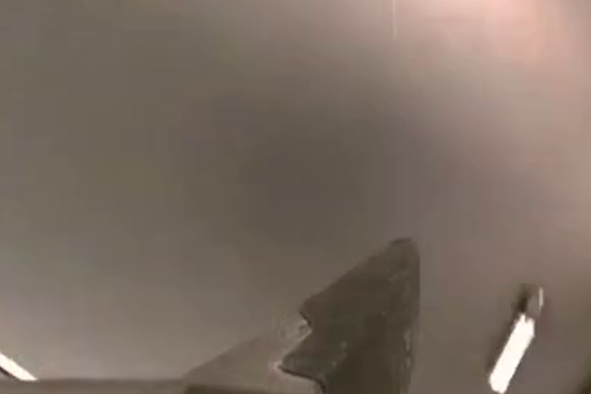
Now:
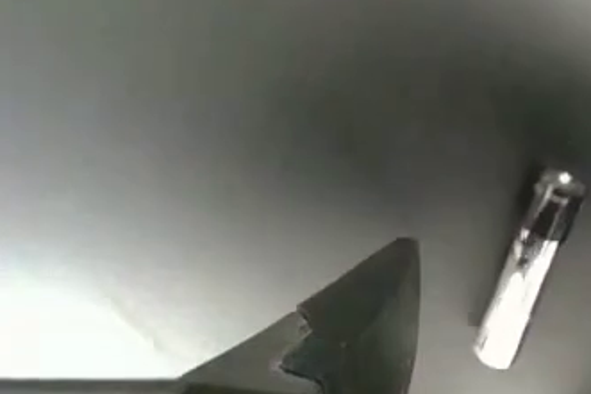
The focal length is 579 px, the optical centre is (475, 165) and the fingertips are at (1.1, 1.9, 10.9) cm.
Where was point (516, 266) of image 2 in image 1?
[517, 330]
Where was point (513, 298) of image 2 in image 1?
[513, 347]
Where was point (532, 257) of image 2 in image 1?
[525, 327]
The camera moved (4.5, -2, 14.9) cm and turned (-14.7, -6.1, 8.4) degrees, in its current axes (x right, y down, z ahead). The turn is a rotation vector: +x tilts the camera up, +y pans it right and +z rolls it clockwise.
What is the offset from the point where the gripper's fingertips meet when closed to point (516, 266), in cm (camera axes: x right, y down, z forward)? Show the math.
In image 1: (517, 330)
Lens distortion: small
Without the rotation = (517, 330) rotated by (14.7, 6.1, -8.4) degrees = (590, 167)
Disparity in y = 167 − 266 = -99 px
Pixels from centre = 167 − 165 = 2 px
Depth = (focal length × move down − pixels from centre × move ahead) / disparity = (579 × (-2) − 2 × 14.9) / (-99) = (-1158 − 29.8) / (-99) = -1187.8 / (-99) = 12.0 cm
Right of the camera = (x − centre x) × depth / focal length = (516 − 475) × 12.0 / 579 = 0.8 cm
Down from the camera = (y − centre y) × depth / focal length = (266 − 165) × 12.0 / 579 = 2.1 cm
From the fingertips = (right, down, depth) − fingertips = (0.8, 2.1, 12.0) − (1.1, 1.9, 10.9) = (-0.3, 0.2, 1.1) cm
Between the fingers? maybe
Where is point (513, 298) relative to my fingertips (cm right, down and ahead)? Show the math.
In image 1: (513, 347)
Lens distortion: small
Without the rotation = (513, 347) rotated by (14.7, 6.1, -8.4) degrees = (587, 183)
Disparity in y = 183 − 298 = -115 px
Pixels from centre = 183 − 165 = 18 px
Depth = (focal length × move down − pixels from centre × move ahead) / disparity = (579 × (-2) − 18 × 14.9) / (-115) = (-1158 − 268.2) / (-115) = -1426.2 / (-115) = 12.4 cm
Right of the camera = (x − centre x) × depth / focal length = (513 − 475) × 12.4 / 579 = 0.8 cm
Down from the camera = (y − centre y) × depth / focal length = (298 − 165) × 12.4 / 579 = 2.8 cm
From the fingertips = (right, down, depth) − fingertips = (0.8, 2.8, 12.4) − (1.1, 1.9, 10.9) = (-0.3, 0.9, 1.5) cm
Between the fingers? maybe
